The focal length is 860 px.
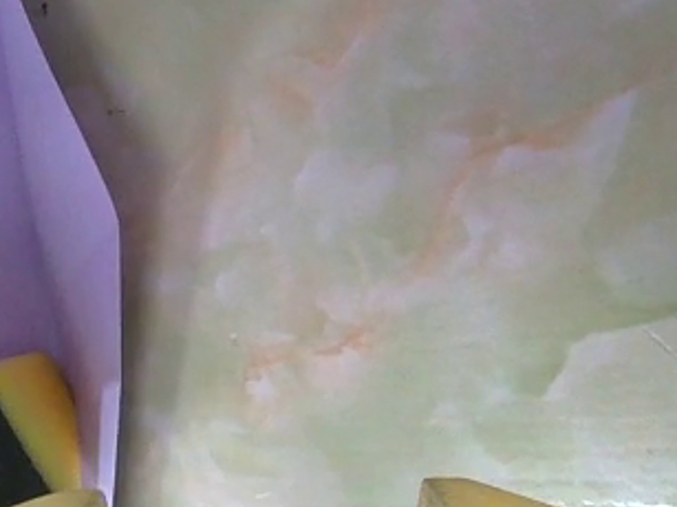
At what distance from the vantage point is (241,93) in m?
0.148

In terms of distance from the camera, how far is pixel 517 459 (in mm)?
136

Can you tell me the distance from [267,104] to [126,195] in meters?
0.042

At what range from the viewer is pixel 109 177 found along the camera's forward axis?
17.3 centimetres

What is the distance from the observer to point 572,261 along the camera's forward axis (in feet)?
0.403

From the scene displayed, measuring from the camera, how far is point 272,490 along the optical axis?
0.167 meters

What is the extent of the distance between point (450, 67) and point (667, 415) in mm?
56

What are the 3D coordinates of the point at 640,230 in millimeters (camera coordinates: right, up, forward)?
(39, 3, 117)

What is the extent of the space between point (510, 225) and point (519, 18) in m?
0.029

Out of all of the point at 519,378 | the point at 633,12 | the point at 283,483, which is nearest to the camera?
the point at 633,12

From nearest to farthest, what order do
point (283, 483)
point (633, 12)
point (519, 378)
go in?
1. point (633, 12)
2. point (519, 378)
3. point (283, 483)

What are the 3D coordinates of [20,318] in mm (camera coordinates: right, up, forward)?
(-74, -15, 195)

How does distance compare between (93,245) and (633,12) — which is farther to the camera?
(93,245)

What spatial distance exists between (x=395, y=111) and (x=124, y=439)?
0.102 metres

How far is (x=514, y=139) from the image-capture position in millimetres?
123

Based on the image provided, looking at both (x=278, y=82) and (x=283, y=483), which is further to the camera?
(x=283, y=483)

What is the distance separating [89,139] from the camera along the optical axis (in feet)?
0.569

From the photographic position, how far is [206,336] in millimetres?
167

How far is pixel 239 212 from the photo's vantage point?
15.5 centimetres

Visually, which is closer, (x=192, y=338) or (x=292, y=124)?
(x=292, y=124)

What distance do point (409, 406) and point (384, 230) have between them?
0.097ft

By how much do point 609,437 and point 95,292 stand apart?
0.108m

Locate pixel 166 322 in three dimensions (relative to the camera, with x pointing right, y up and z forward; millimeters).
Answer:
(-35, -14, 173)
